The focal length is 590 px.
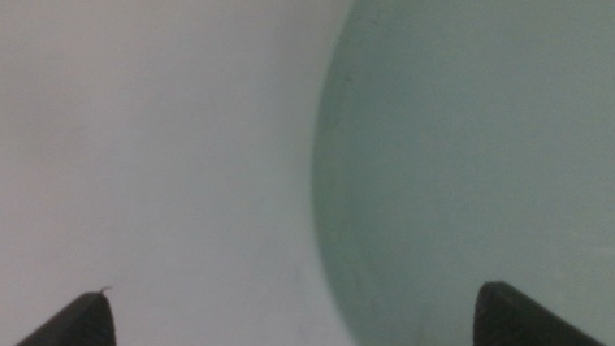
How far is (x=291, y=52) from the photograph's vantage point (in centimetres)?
16.5

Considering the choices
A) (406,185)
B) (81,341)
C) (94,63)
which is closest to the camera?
(81,341)

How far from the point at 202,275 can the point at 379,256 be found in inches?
2.08

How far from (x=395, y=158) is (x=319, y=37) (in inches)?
1.65

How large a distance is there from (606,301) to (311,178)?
0.351 feet

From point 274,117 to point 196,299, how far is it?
0.057 m

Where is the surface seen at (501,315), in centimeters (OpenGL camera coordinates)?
(3.4, -2.5, -10.6)

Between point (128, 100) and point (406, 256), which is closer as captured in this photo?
point (128, 100)

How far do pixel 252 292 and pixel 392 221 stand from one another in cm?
4.6

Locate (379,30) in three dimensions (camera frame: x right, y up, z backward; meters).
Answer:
(0.020, 0.041, -0.170)

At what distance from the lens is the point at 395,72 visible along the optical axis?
0.568 feet

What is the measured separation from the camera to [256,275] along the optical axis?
0.563ft

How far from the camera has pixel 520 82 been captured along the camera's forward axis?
0.181 metres

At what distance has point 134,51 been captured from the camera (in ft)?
0.511

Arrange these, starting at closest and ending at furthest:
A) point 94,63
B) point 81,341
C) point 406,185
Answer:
point 81,341 → point 94,63 → point 406,185

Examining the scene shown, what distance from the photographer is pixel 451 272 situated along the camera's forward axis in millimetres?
184

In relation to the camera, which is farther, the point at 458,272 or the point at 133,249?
the point at 458,272

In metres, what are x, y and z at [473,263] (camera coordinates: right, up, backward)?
(0.051, -0.028, -0.186)

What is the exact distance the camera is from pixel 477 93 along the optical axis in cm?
17.9

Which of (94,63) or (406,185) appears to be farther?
(406,185)

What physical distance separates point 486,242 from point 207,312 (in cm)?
8.8

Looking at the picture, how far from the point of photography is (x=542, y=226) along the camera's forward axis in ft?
0.624

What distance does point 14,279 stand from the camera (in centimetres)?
15.7
